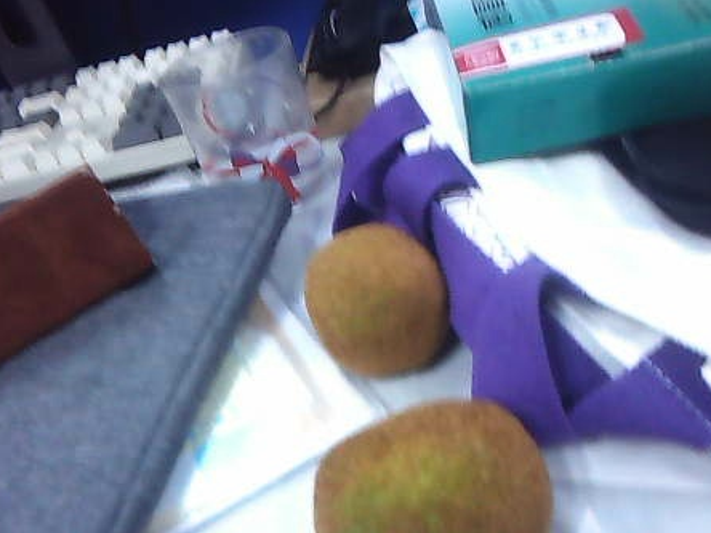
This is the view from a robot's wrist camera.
> How much distance separates the camera from pixel <330, 317>?
A) 14 cm
B) 29 cm
B)
> Compute the depth of pixel <510, 148> in camera coordinates.
A) 15 cm
B) 62 cm
C) 7 cm
D) 30 cm
D)
> Which one is closer to the lens, pixel <229, 447> or pixel <98, 133>, in this image?
A) pixel <98, 133>
B) pixel <229, 447>
B)
> Which of pixel <474, 69> and pixel <564, 439> is at the front, depth-wise?
A) pixel <564, 439>
B) pixel <474, 69>
A)
> how far away is pixel <285, 213> from the camera in this shot
A) 25 cm
B) 39 cm
C) 61 cm
B)
